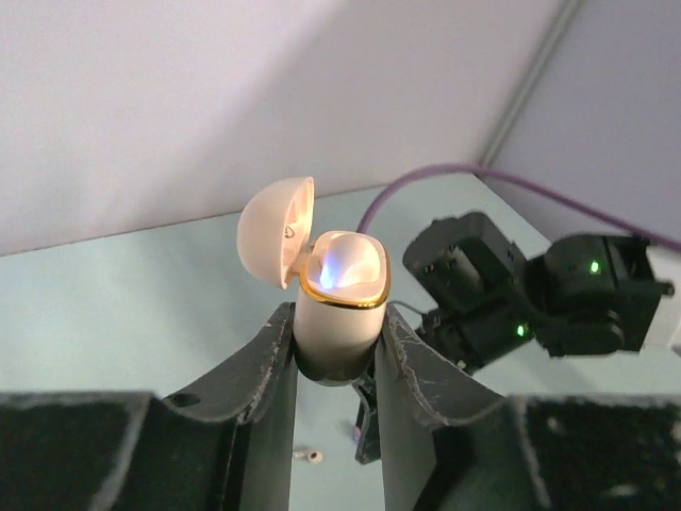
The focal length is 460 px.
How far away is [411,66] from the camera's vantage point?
2.456ft

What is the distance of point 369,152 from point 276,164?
190 mm

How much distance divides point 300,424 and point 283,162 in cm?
40.9

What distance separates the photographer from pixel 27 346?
505 millimetres

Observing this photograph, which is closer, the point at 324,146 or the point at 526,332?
the point at 526,332

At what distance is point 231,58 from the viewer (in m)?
0.575

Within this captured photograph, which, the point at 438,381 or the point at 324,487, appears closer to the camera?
the point at 438,381

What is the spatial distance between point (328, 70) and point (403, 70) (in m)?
0.149

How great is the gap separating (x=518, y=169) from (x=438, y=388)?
3.350 feet

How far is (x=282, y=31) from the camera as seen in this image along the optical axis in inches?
23.17

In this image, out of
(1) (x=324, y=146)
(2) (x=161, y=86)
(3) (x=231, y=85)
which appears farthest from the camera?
(1) (x=324, y=146)

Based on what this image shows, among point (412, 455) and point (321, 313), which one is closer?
point (412, 455)

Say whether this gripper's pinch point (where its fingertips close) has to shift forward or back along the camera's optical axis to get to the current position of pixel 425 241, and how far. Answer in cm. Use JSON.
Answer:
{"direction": "forward", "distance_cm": 20.0}

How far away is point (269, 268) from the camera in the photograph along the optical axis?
0.356 ft

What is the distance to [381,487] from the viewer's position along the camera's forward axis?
0.489 m

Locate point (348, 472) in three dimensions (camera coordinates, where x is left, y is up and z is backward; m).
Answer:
(-0.009, -0.234, -0.492)

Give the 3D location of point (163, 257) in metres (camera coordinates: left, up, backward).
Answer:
(0.248, -0.002, -0.644)

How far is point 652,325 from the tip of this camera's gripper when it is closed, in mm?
263

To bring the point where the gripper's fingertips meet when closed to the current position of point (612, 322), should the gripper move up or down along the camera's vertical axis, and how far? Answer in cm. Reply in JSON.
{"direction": "down", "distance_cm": 2.5}

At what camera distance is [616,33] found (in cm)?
78.8

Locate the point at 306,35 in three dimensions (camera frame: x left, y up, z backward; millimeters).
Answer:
(45, 294, -610)

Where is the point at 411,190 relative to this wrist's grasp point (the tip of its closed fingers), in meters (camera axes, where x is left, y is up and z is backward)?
(-0.143, 0.152, -0.777)

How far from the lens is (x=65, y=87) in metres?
0.496

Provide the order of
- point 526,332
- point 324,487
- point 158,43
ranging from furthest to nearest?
point 158,43
point 324,487
point 526,332

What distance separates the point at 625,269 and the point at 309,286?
0.944 ft

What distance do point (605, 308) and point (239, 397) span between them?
0.300 m

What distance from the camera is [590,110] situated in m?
0.853
